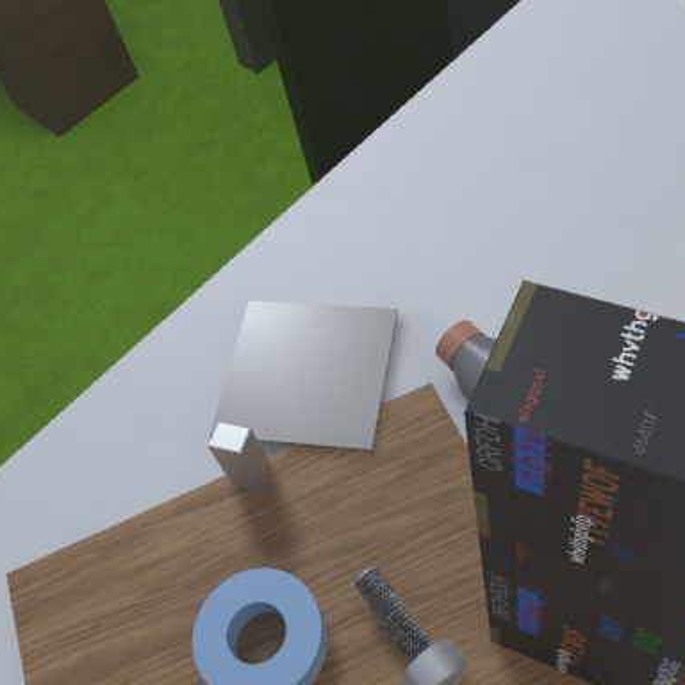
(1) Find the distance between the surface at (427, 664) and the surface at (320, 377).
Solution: 19.7 centimeters
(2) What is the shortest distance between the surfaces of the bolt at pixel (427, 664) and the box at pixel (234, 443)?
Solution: 8.6 centimeters
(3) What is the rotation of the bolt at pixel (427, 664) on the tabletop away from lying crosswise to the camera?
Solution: 56 deg
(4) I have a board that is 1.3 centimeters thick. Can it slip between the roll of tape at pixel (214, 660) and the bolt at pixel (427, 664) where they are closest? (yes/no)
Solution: yes
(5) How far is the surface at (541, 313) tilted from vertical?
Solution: 90 deg
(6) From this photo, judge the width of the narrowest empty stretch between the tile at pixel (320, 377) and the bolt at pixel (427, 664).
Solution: 7.7 centimeters
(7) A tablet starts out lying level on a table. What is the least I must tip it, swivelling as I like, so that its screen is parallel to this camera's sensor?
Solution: 35 deg
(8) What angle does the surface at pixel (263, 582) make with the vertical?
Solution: 90 deg
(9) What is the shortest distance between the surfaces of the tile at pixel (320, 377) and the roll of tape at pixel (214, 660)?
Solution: 8.3 centimeters
